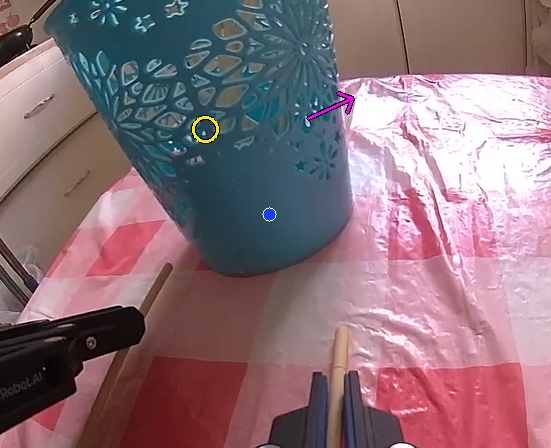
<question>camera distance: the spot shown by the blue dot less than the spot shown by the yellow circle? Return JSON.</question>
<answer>{"answer": false}</answer>
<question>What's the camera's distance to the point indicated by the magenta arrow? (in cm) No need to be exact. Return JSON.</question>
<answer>{"answer_cm": 34}</answer>
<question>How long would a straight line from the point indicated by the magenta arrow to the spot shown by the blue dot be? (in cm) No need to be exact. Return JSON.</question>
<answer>{"answer_cm": 23}</answer>
